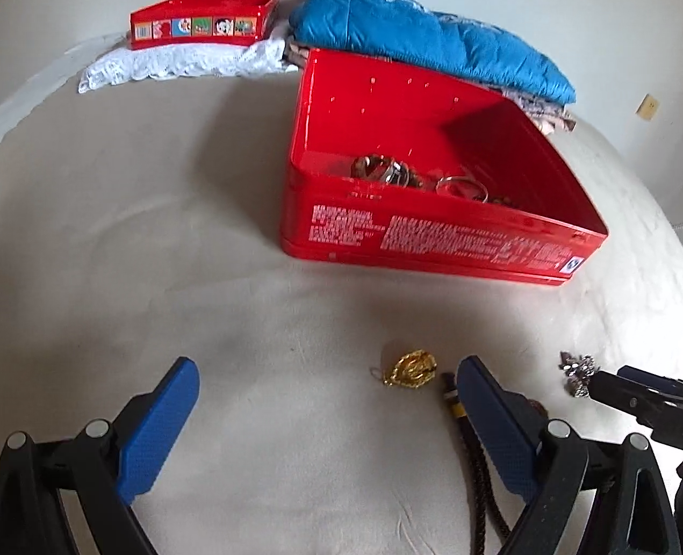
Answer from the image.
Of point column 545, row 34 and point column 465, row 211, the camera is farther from point column 545, row 34.
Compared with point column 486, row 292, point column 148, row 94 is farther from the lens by 8.5 cm.
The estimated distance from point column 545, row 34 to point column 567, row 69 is 12.3 cm.
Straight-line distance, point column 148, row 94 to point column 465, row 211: 38.3 cm.
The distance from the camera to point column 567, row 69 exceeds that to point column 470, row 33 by 21.3 cm.
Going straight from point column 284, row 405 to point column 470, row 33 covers 53.4 cm.
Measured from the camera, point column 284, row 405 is 15.5 cm away.
